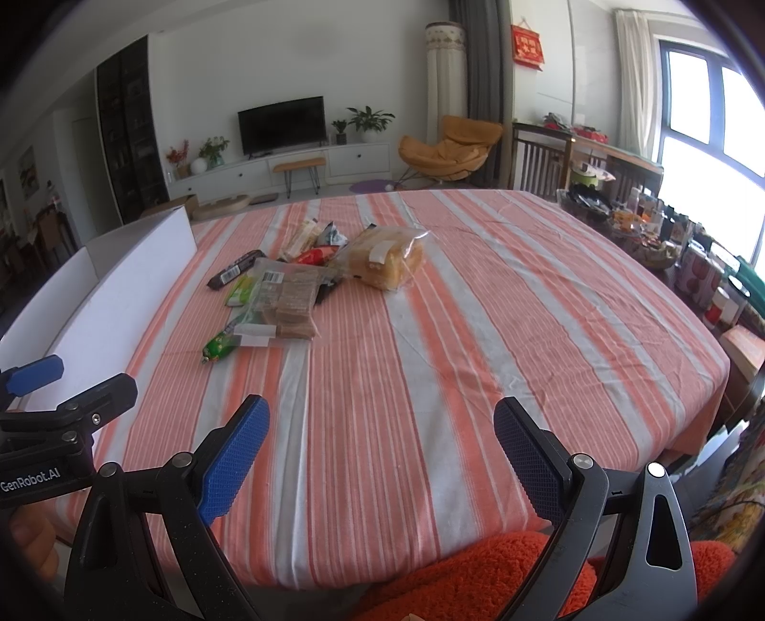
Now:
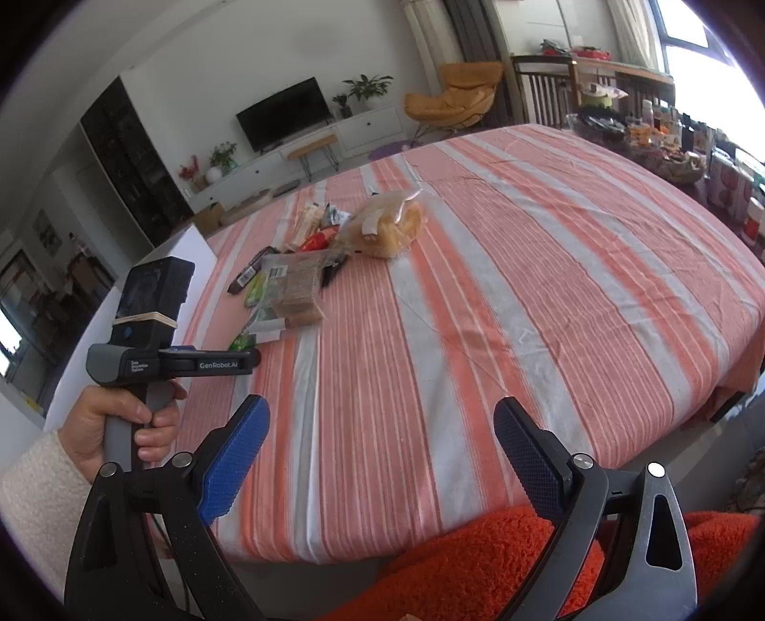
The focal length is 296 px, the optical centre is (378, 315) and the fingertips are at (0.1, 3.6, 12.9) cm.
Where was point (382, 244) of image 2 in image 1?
[384, 274]
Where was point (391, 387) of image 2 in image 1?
[387, 414]
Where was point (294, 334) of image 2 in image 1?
[281, 345]
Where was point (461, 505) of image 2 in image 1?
[458, 531]
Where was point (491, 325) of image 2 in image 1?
[484, 368]
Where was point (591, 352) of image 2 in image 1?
[571, 403]
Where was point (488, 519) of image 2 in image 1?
[491, 542]
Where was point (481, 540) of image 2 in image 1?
[493, 558]
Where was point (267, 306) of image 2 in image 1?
[257, 310]
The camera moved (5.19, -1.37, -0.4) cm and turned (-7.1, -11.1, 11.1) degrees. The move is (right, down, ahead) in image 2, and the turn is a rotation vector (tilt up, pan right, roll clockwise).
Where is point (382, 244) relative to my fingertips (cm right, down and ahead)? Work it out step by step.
Match in image 1: (384, 274)
Lens distortion: small
Corrected for the turn = (384, 274) rotated by (7.1, 11.1, -11.1) degrees = (431, 228)
Disparity in x = 431 − 382 = 49 px
Pixels from centre = 431 − 378 = 53 px
Depth = (focal length × move right − pixels from centre × move ahead) / disparity = (296 × 5.19 − 53 × (-0.4)) / 49 = (1536.24 − (-21.2)) / 49 = 1557.44 / 49 = 31.8 cm
Right of the camera ≈ 0.5 cm
Down from the camera ≈ -7.9 cm
From the fingertips = (right, down, depth) − fingertips = (0.5, -7.9, 31.8) − (0.1, 3.6, 12.9) = (0.4, -11.5, 18.9) cm
Would the fingertips close on that exact spot? no
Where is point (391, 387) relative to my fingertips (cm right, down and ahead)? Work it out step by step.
Match in image 1: (387, 414)
Lens distortion: small
Corrected for the turn = (387, 414) rotated by (7.1, 11.1, -11.1) degrees = (460, 368)
Disparity in x = 460 − 391 = 69 px
Pixels from centre = 460 − 378 = 82 px
Depth = (focal length × move right − pixels from centre × move ahead) / disparity = (296 × 5.19 − 82 × (-0.4)) / 69 = (1536.24 − (-32.8)) / 69 = 1569.04 / 69 = 22.7 cm
Right of the camera ≈ 1.1 cm
Down from the camera ≈ 5.7 cm
From the fingertips = (right, down, depth) − fingertips = (1.1, 5.7, 22.7) − (0.1, 3.6, 12.9) = (1.0, 2.1, 9.8) cm
Would the fingertips close on that exact spot? no
